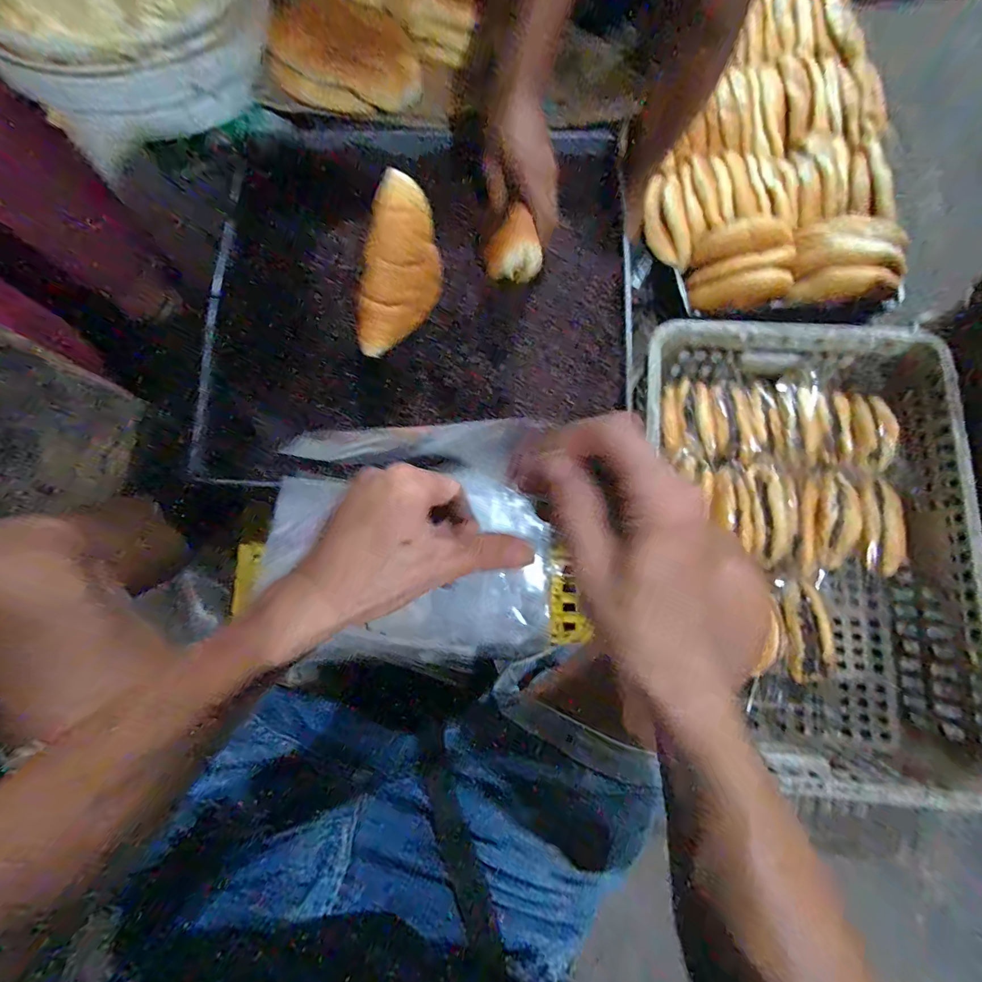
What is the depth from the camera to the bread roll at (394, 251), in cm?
43.6
